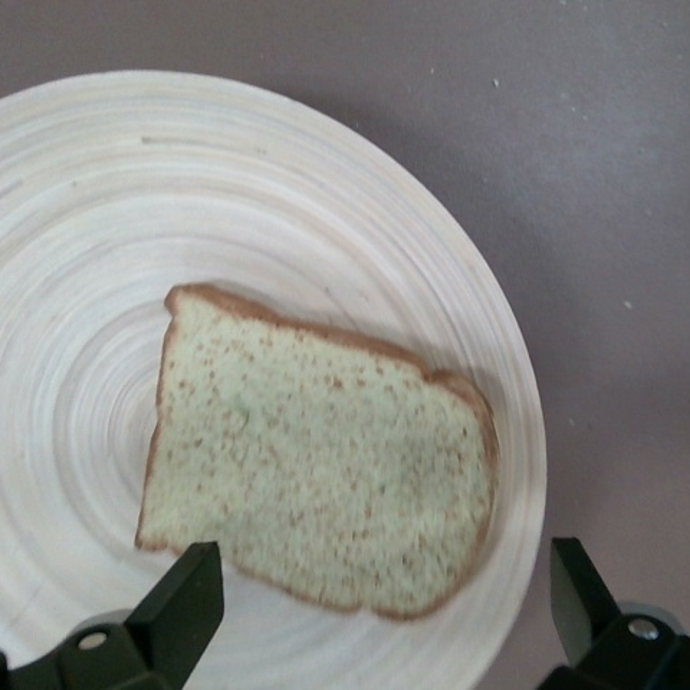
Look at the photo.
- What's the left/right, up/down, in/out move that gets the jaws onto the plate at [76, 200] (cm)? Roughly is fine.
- Left by 12 cm, up by 11 cm, forward by 6 cm.
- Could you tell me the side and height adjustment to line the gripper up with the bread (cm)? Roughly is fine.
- Left by 3 cm, up by 2 cm.
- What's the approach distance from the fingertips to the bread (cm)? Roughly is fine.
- 4 cm.
